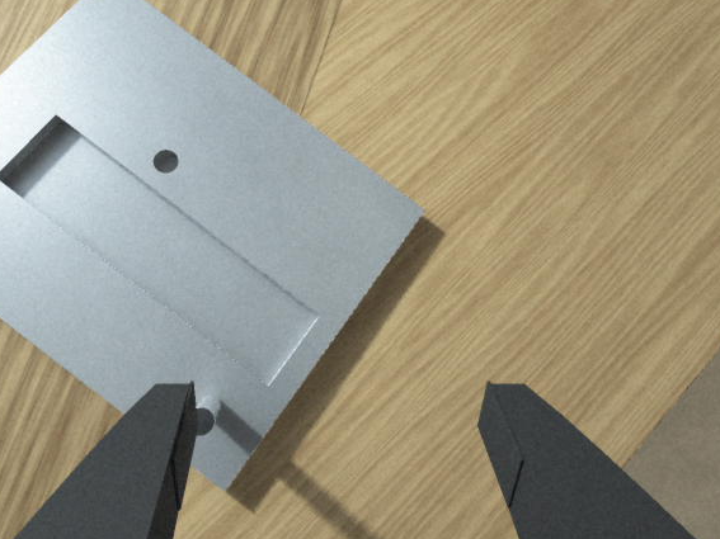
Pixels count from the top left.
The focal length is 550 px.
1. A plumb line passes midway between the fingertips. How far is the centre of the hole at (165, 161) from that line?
5 inches
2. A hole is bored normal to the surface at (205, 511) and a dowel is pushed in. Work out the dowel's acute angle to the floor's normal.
0 deg
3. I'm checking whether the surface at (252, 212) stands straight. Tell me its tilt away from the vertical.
90 deg
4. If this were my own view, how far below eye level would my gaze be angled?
75 deg
